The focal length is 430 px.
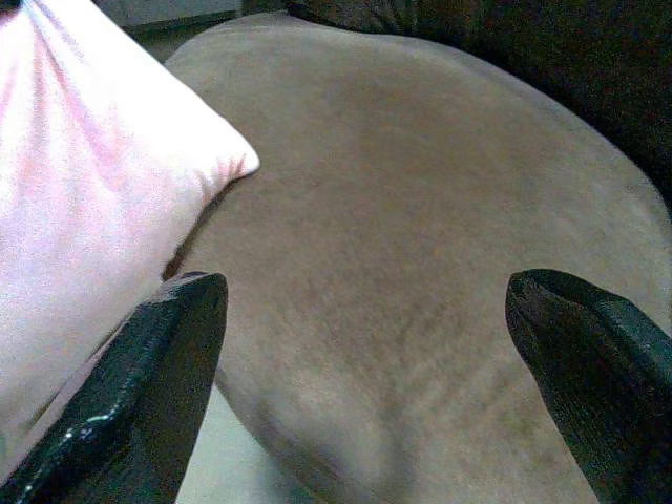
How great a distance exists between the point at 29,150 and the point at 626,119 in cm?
56.0

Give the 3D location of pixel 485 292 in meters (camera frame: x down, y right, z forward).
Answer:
(0.033, 0.110, 0.312)

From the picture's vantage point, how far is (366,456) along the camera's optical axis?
0.267 m

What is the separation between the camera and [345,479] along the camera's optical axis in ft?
0.903

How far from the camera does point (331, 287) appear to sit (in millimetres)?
308

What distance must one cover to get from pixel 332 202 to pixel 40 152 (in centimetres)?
20.0

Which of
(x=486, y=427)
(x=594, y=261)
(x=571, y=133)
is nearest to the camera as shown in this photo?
(x=486, y=427)

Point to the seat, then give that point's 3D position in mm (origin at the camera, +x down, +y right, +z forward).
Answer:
[421, 211], at (-30, 71, 353)

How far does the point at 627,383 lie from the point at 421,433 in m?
0.222

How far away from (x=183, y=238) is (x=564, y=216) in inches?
13.00

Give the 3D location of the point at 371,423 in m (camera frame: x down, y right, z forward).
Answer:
(0.112, 0.022, 0.269)

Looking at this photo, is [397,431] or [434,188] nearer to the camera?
[397,431]

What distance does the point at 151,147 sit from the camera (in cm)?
29.3

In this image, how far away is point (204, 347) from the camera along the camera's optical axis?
8.5 centimetres

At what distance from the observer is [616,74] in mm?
471

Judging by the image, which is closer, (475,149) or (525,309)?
(525,309)

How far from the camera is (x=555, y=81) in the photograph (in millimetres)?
531

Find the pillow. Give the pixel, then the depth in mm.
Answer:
(95,179), 271 mm

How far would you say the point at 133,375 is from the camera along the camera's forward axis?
0.061 m
